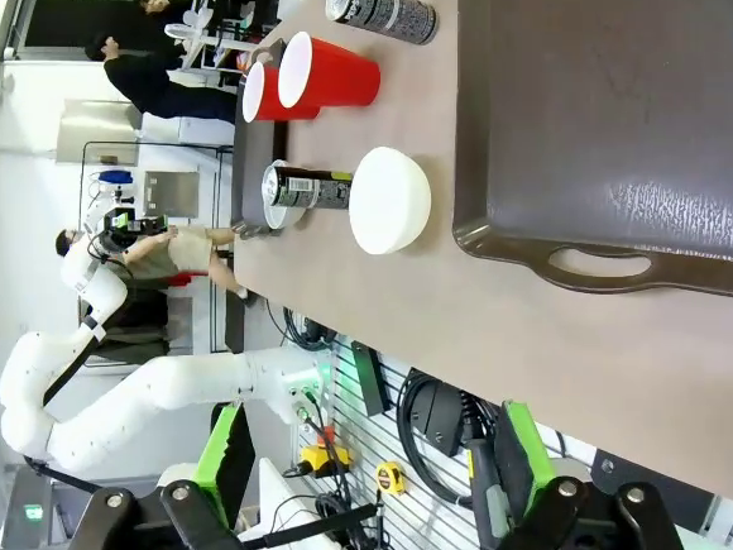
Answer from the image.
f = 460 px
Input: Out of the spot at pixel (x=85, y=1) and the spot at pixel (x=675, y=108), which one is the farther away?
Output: The spot at pixel (x=85, y=1) is the more distant one.
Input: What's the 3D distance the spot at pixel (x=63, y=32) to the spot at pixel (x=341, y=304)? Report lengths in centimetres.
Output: I'd say 409.1 cm.
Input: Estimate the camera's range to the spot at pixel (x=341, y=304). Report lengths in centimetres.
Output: About 64.0 cm from the camera.
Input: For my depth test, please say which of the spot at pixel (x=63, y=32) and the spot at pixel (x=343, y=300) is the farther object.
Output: The spot at pixel (x=63, y=32), it's more distant.
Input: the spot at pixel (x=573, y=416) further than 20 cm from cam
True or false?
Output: true
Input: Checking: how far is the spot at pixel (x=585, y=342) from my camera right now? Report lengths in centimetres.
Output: About 31.6 cm from the camera.
